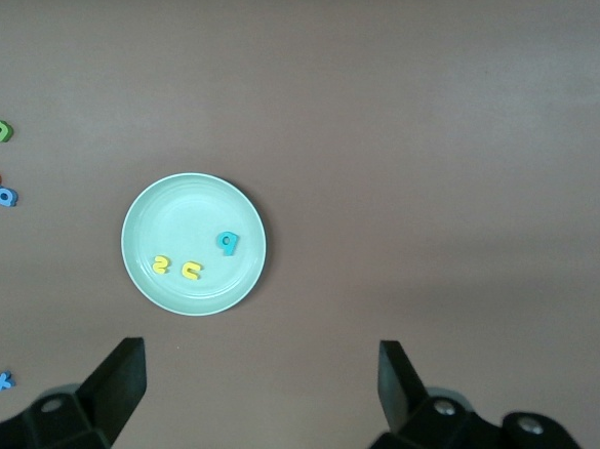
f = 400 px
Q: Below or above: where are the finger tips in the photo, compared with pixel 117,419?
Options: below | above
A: above
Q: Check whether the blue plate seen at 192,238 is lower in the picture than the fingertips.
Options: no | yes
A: no
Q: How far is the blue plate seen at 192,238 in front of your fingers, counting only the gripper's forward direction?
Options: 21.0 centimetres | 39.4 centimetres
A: 39.4 centimetres
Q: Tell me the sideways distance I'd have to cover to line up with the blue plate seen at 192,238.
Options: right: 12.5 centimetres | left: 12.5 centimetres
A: left: 12.5 centimetres
